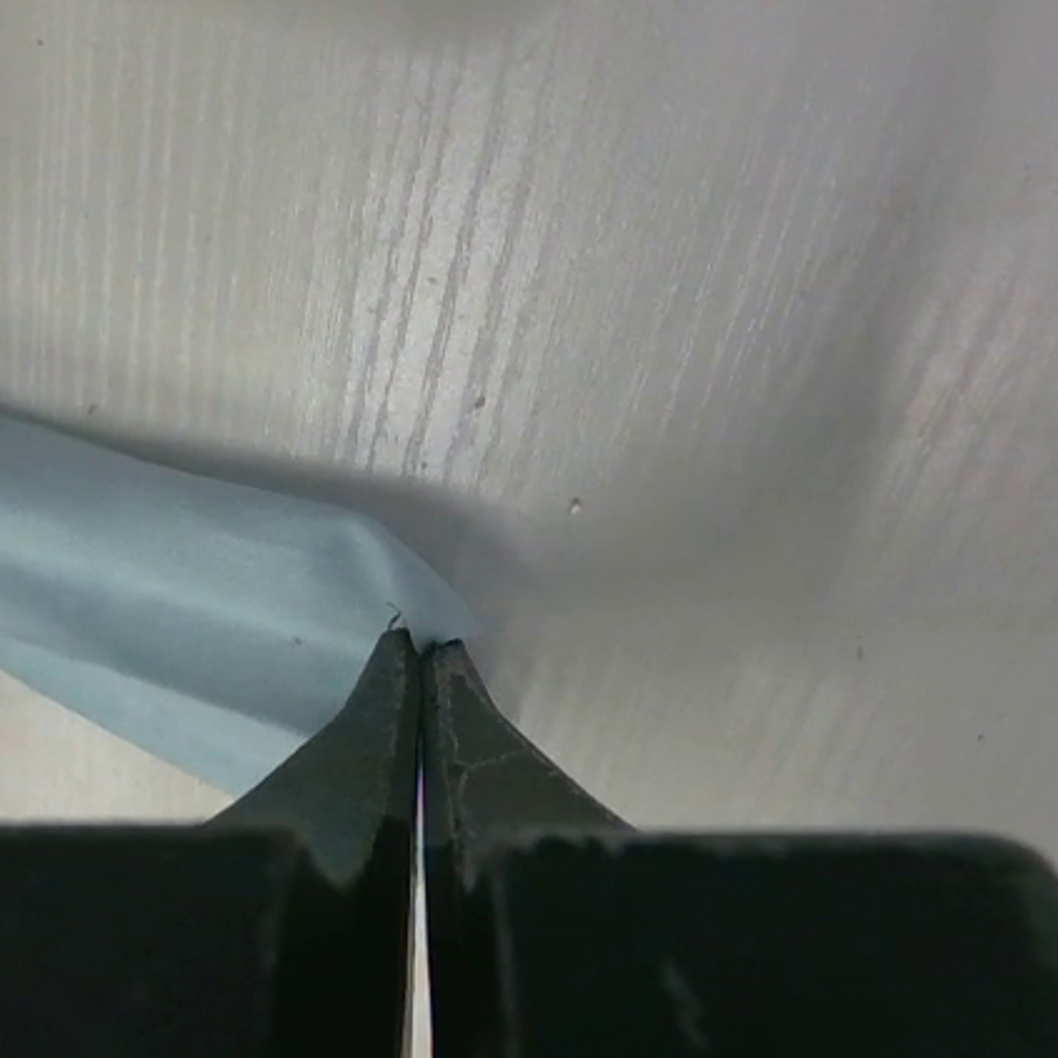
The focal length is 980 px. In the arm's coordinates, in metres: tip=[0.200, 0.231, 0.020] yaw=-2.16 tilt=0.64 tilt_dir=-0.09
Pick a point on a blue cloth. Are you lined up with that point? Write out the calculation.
Blue cloth: pixel (193, 611)
Where the gripper would land if it went straight down: (445, 622)
Offset right in the picture ~ -0.044 m
Offset up in the picture ~ -0.002 m
Picture right, in the arm's axes = (cos(yaw), sin(yaw)) = (cos(-2.16), sin(-2.16)) = (-0.556, -0.831)
Picture up, in the arm's axes = (-sin(yaw), cos(yaw)) = (0.831, -0.556)
Move = offset right * picture right + offset up * picture up = -0.044 * (-0.556, -0.831) + (-0.002) * (0.831, -0.556) = (0.023, 0.038) m
New position = tip + move = (0.200, 0.231) + (0.023, 0.038) = (0.223, 0.269) m
Length of the move = sqrt(0.023**2 + 0.038**2) = 0.044 m
Lined up (within 0.02 m)? 0.044 >= 0.02, so no
